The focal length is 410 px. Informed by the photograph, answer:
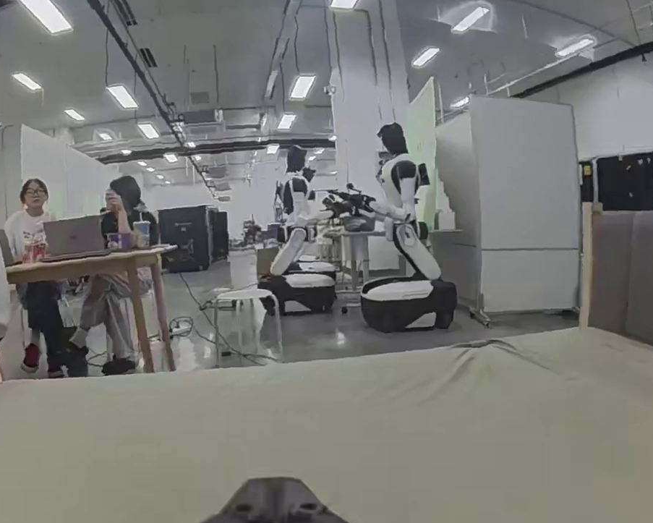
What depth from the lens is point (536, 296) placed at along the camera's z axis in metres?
3.098

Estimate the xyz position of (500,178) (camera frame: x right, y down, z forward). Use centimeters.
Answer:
(134.4, -65.7, 300.3)

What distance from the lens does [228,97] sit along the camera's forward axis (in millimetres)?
8054

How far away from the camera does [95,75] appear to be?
606.5cm

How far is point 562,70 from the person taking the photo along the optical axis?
6608 millimetres

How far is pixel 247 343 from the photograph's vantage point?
9.042ft

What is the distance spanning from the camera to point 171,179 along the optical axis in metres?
7.651

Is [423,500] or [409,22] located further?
[409,22]

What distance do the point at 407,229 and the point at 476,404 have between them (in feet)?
7.876

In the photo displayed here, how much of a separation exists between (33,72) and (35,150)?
1.545 m

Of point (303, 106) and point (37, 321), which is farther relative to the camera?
point (303, 106)

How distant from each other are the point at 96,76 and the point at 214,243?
3.880 metres

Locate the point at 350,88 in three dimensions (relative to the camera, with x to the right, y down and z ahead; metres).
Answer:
(0.399, -2.553, 5.788)

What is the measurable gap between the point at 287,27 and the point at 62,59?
383.6 centimetres

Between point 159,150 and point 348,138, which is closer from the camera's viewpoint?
point 348,138

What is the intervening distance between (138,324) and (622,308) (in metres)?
1.769

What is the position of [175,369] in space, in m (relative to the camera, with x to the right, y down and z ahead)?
(-0.886, 0.630, 2.248)

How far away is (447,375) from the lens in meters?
0.822

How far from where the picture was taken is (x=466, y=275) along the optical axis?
3334 millimetres

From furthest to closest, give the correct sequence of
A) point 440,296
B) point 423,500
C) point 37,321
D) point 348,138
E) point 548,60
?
1. point 548,60
2. point 348,138
3. point 440,296
4. point 37,321
5. point 423,500

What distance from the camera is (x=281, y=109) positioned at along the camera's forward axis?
25.563 feet

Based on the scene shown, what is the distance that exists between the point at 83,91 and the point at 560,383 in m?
8.139

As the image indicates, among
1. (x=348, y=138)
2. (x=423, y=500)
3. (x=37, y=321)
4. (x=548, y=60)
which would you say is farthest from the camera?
(x=548, y=60)
